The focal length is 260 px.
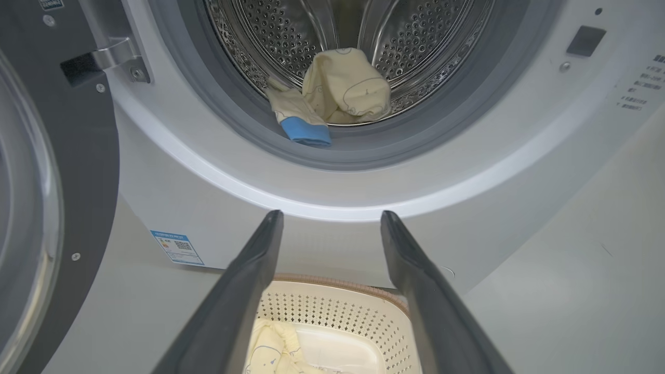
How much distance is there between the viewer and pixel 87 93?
0.194 meters

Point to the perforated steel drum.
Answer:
[426,42]

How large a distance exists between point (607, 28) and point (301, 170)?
30.8 cm

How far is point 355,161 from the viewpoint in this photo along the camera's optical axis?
30.4cm

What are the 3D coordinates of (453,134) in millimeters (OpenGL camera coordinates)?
(129, 49, -275)

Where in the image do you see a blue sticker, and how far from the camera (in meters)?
[176, 249], 0.405 meters

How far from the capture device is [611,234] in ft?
2.253

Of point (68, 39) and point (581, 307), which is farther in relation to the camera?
point (581, 307)

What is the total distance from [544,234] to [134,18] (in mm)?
890

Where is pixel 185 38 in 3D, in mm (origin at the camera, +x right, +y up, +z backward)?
(-126, 122, -215)

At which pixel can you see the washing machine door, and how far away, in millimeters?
[62, 156], 181 millimeters

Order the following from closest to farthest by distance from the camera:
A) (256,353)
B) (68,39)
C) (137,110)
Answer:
(68,39) → (137,110) → (256,353)

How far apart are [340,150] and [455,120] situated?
124 mm

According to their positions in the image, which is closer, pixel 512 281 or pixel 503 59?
pixel 503 59

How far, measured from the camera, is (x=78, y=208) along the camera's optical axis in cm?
20.0

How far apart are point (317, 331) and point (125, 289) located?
36.2cm

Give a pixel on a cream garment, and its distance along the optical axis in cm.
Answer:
(345, 86), 34.2 cm

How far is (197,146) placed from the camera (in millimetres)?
285

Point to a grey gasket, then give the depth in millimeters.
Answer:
(364, 151), 294 millimeters

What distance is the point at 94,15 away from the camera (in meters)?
0.195

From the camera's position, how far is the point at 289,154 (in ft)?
0.973

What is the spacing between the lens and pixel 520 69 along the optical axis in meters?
0.226
